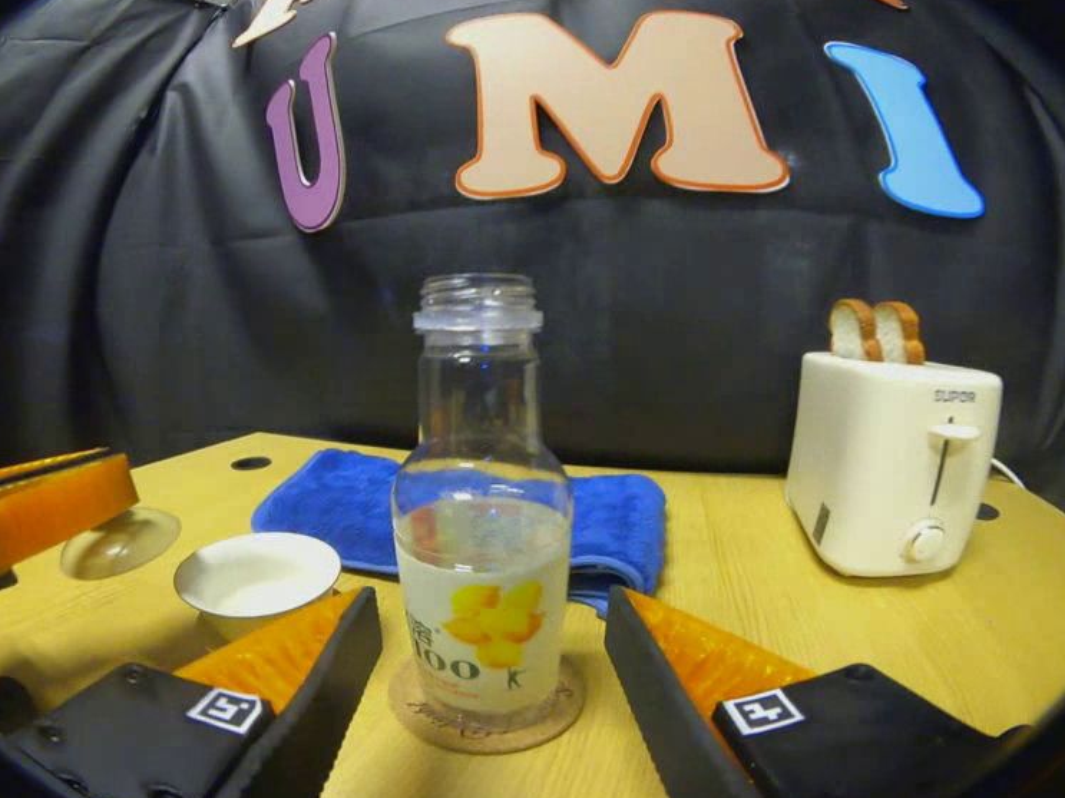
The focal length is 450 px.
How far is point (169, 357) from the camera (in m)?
0.589
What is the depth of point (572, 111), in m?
0.422
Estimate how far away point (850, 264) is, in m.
0.368
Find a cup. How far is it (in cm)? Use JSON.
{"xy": [257, 575], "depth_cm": 19.6}
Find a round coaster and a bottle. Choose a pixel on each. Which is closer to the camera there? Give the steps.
Round coaster: at (442, 732), depth ≈ 14.9 cm
Bottle: at (480, 496), depth ≈ 12.8 cm
Depths: 12.8 < 14.9
Closer: bottle
